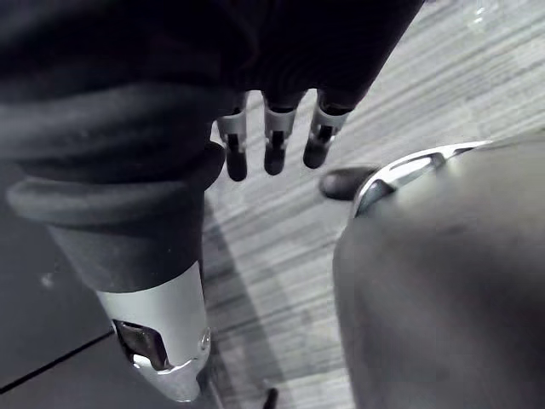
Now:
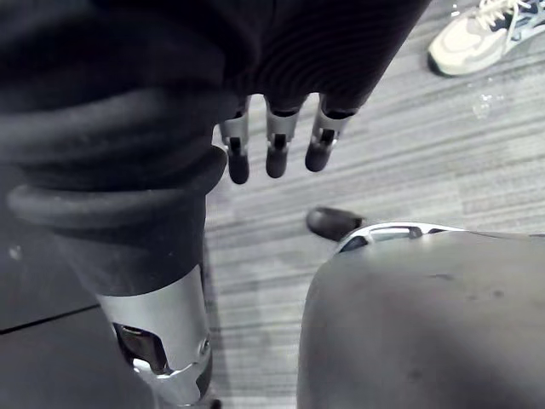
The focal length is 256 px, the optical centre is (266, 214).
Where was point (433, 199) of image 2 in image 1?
[448, 131]
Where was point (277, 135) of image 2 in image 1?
on the gripper
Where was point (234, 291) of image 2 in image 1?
[263, 278]
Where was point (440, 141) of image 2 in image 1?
[441, 68]
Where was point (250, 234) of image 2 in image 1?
[265, 216]
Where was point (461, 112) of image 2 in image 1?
[456, 32]
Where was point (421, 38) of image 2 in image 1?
out of view
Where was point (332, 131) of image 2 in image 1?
on the gripper
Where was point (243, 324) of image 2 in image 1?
[280, 307]
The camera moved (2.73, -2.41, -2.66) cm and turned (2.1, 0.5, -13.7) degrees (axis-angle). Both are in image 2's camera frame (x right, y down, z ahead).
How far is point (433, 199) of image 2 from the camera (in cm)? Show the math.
In image 1: (448, 131)
Lens distortion: small
Corrected for the turn = (448, 131) rotated by (-2.1, -0.5, 13.7) degrees = (456, 186)
Disparity in x = 456 - 433 = 23 px
Pixels from centre = 456 - 266 = 190 px
Depth = (focal length · move right - pixels from centre · move ahead) / disparity = (256 · 2.73 - 190 · (-2.66)) / 23 = (698.88 - (-505.4)) / 23 = 1204.28 / 23 = 52.4 cm
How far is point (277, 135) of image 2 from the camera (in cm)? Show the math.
In image 1: it moves with the camera, so can't triangulate
Estimated depth ≈ 15.3 cm
